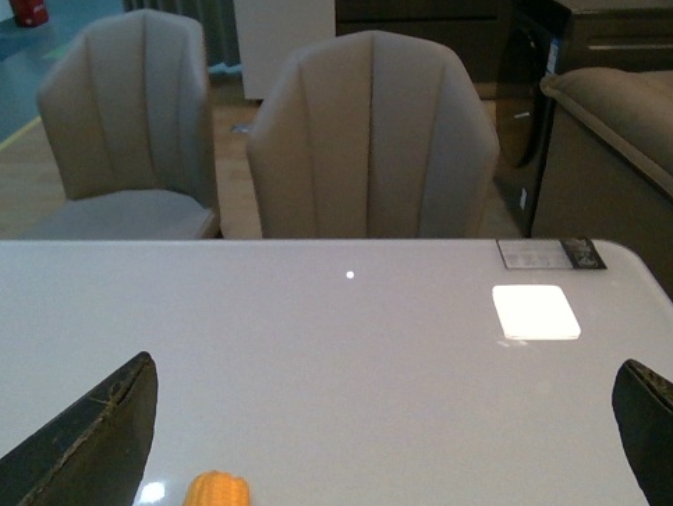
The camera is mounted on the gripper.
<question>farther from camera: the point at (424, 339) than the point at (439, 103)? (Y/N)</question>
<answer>N</answer>
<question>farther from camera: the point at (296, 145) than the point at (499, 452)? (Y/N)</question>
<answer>Y</answer>
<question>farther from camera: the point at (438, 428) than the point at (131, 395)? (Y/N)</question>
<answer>Y</answer>
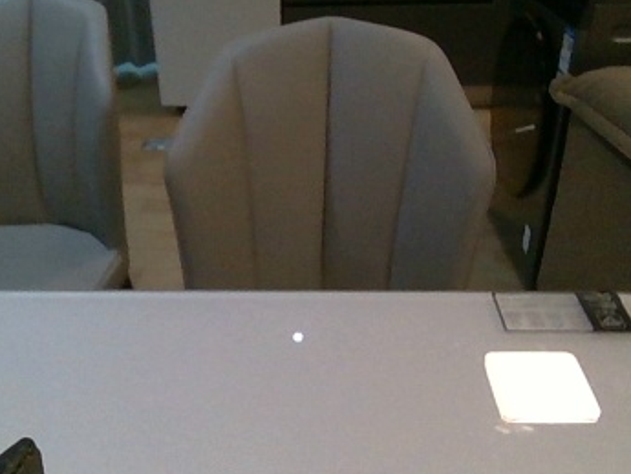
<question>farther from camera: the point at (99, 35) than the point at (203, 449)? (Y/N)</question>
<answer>Y</answer>
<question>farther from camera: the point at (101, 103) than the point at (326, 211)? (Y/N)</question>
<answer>Y</answer>
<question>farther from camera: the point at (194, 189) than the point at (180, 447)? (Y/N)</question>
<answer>Y</answer>
